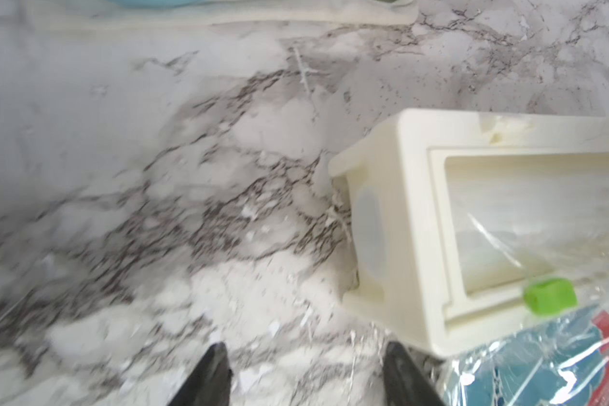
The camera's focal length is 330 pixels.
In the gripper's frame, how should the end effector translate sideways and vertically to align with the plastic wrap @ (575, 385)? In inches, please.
The alignment correction needed for the plastic wrap @ (575, 385) in the gripper's own frame is 7.6 in to the right and 5.6 in down.
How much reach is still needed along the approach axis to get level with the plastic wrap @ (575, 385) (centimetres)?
In the gripper's forward direction, the gap from the tips to the plastic wrap @ (575, 385) measures 7.8 cm.
